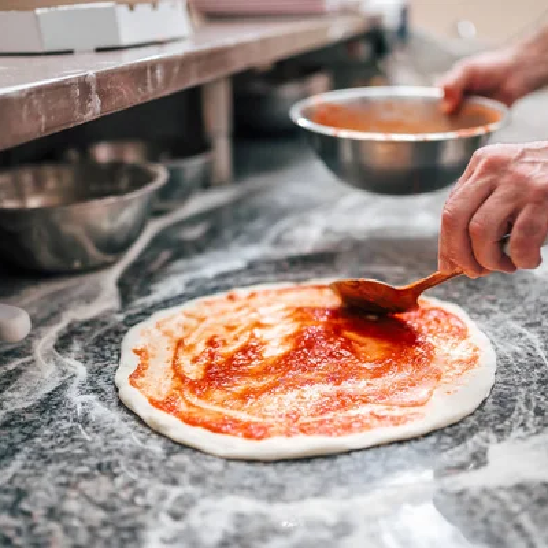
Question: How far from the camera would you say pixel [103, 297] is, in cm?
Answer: About 95.9 cm.

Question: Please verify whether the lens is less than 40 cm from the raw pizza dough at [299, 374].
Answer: No.

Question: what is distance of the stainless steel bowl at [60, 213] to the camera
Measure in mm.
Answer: About 917 mm.

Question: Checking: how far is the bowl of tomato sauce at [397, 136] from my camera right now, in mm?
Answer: About 1049 mm.

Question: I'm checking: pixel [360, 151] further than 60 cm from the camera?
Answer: Yes.

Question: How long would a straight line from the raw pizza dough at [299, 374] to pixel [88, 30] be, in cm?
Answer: About 38.3 cm.

